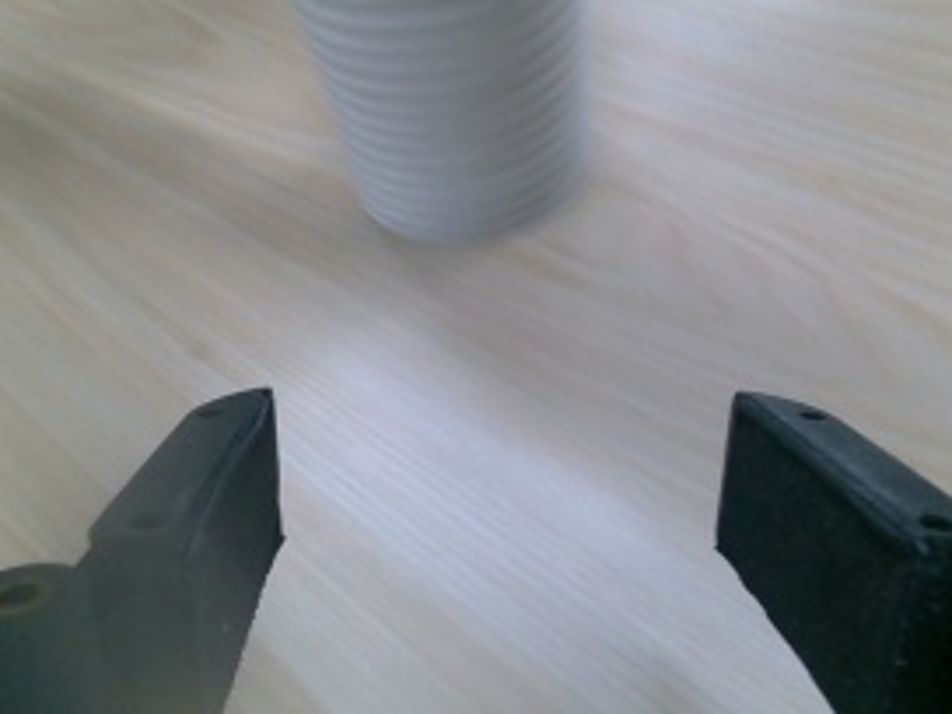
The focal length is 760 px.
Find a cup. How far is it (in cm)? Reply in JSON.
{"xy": [453, 54], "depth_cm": 16.8}
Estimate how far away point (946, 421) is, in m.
0.159
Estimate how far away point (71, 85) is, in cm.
30.5
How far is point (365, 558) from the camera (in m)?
0.166
